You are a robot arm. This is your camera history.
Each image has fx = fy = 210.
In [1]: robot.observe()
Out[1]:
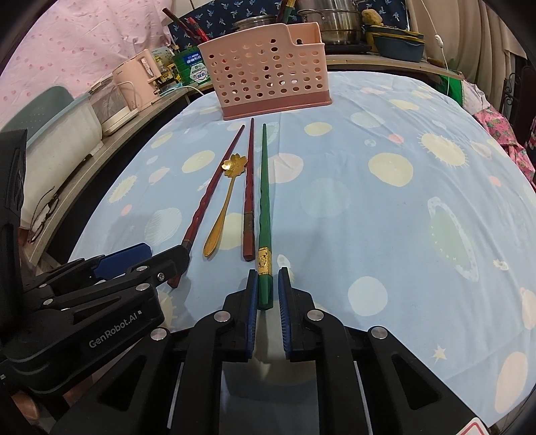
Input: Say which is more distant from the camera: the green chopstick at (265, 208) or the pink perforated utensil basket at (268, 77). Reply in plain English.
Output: That would be the pink perforated utensil basket.
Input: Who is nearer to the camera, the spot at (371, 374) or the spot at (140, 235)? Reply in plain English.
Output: The spot at (371, 374), by the look of it.
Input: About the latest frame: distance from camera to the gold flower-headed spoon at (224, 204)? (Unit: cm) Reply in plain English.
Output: Somewhere near 18.0 centimetres.
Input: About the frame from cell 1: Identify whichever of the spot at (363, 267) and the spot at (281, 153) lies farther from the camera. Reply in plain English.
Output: Farther: the spot at (281, 153)
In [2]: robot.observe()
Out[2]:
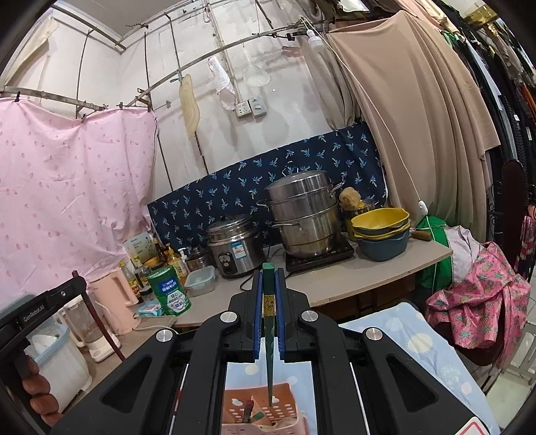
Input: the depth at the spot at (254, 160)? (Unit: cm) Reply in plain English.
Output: 108.5 centimetres or so.
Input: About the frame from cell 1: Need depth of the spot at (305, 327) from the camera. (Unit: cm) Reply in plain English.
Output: Around 6.9 centimetres.
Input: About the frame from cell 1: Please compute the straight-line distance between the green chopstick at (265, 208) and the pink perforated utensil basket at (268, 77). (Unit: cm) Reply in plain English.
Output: 22.9 centimetres
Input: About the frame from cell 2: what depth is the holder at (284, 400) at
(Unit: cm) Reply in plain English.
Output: About 22.7 centimetres from the camera.
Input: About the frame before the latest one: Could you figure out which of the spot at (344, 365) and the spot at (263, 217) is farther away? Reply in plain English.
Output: That would be the spot at (263, 217).
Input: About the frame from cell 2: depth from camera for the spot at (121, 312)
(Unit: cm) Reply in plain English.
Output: Looks like 58.8 centimetres.
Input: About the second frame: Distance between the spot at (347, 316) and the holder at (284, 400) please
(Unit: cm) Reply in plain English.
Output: Roughly 57.7 centimetres in a straight line.
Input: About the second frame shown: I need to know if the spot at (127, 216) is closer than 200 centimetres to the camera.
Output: yep
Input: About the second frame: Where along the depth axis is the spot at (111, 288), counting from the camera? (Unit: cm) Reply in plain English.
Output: Somewhere near 58.2 centimetres.
